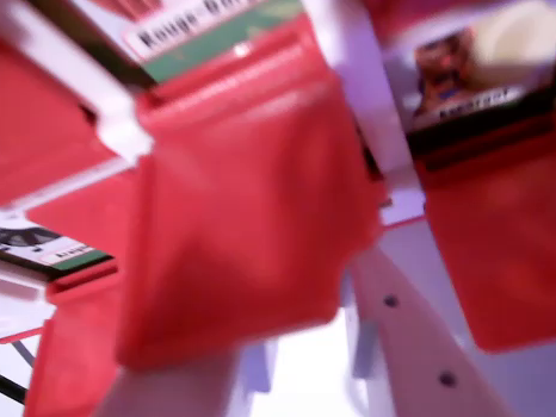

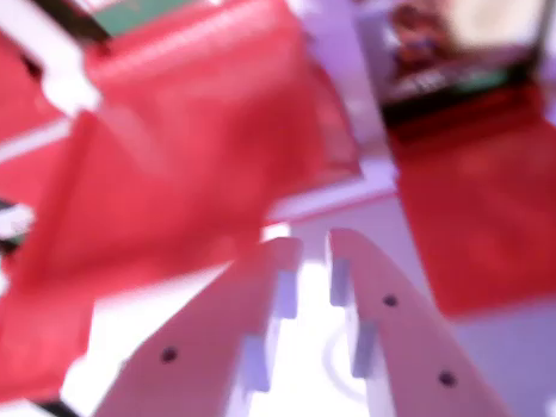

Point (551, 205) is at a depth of 6.2 centimeters.
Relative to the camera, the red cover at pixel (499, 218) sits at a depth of 6.4 centimeters.
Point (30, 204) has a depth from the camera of 7.4 centimeters.
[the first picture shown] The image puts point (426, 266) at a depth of 10.5 centimeters.
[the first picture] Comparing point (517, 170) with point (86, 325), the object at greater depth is point (86, 325).
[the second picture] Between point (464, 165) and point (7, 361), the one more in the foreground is point (464, 165).
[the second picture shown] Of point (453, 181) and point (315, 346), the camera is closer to point (453, 181).
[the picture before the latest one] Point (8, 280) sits 9.9 centimeters from the camera.
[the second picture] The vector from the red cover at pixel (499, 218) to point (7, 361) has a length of 10.1 centimeters.
